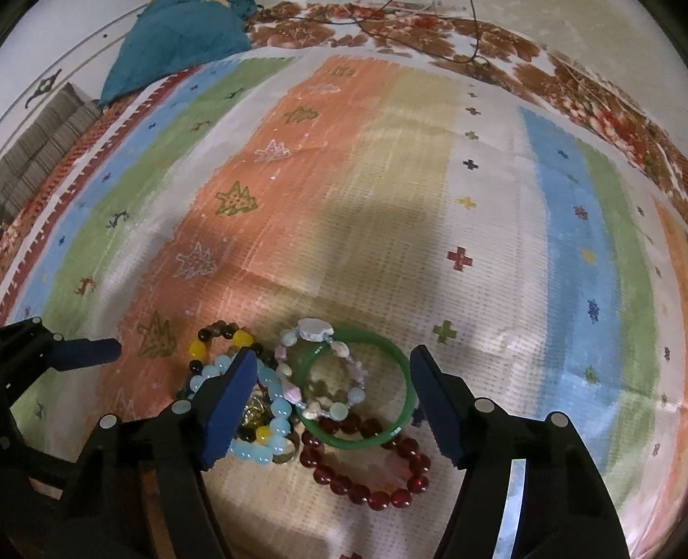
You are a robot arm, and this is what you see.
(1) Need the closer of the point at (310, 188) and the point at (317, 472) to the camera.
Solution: The point at (317, 472).
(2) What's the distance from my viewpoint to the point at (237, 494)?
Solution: 12.7 cm.
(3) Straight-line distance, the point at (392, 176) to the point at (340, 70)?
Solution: 25.0 cm.
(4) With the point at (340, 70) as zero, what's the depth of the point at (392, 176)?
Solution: -9.8 cm.
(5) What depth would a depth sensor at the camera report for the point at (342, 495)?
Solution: 12.9 cm.
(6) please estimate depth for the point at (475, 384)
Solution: 15.4 cm.
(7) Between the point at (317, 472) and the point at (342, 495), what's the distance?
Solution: 2.3 cm.
